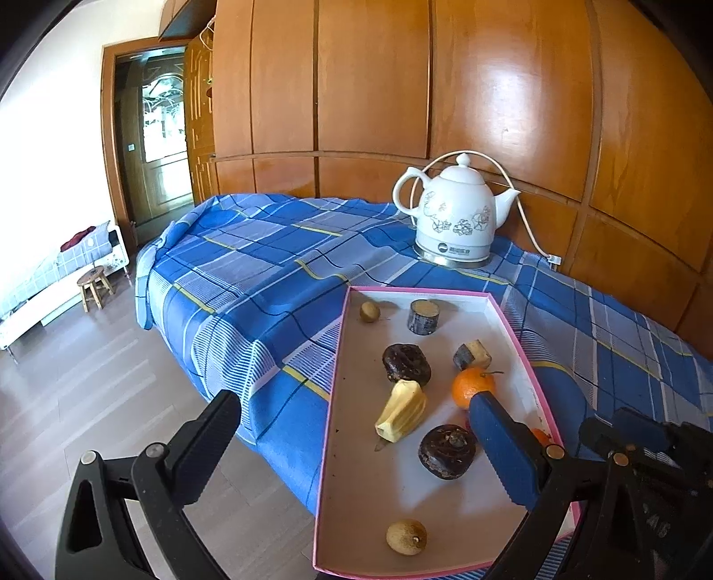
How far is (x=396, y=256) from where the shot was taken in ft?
1.56

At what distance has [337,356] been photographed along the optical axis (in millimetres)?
243

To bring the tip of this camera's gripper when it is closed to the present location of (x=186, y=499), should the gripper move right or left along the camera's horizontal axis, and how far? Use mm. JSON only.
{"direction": "left", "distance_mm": 48}

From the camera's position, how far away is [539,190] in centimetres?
44.8

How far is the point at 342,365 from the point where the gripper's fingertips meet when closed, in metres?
0.14

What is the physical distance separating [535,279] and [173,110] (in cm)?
494.1

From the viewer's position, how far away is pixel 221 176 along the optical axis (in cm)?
115.4

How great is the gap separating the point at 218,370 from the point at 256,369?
2.98 inches

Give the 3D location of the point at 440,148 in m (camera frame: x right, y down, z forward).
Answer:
(0.202, -0.383, 0.544)

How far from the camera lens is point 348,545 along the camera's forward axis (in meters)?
0.13

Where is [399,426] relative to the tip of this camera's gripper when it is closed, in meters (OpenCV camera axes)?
(0.034, 0.050, 0.058)

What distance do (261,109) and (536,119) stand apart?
3.013 ft

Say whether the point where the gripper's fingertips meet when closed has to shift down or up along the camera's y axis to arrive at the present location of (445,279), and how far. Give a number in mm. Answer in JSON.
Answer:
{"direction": "up", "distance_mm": 84}

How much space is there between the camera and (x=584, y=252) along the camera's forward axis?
1.418 feet

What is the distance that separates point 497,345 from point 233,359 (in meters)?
0.30

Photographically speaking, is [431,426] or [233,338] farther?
[233,338]

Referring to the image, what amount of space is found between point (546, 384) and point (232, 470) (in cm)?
81.9

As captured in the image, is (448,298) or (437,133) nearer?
(448,298)

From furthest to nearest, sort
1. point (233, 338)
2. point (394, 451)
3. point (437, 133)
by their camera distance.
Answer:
point (437, 133), point (233, 338), point (394, 451)

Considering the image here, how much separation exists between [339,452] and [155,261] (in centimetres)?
58.7

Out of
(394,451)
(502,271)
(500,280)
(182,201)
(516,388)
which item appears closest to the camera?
(394,451)

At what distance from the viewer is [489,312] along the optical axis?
0.32 metres

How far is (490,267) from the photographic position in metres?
0.46

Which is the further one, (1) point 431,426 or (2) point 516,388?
(2) point 516,388

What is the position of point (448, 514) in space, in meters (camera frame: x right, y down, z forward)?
(0.067, 0.145, 0.147)

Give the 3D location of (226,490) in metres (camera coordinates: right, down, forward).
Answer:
(-0.369, 0.518, 0.605)

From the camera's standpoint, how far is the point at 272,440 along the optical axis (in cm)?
21.7
